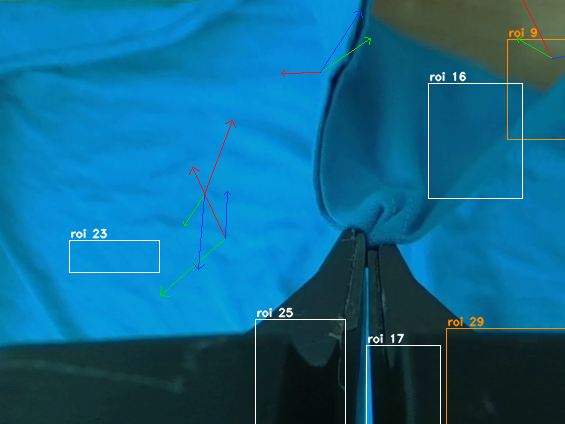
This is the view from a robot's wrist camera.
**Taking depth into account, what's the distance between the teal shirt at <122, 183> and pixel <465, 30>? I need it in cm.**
25.0 centimeters

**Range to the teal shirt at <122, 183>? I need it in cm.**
38.5 centimeters

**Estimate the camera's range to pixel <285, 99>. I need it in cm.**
30.7 centimeters

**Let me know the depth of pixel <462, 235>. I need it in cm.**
27.1 centimeters

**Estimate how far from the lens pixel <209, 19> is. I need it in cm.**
30.9 centimeters

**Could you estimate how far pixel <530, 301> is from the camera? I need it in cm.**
26.3 centimeters

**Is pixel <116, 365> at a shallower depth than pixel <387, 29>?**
yes

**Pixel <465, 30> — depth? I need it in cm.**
24.7 centimeters

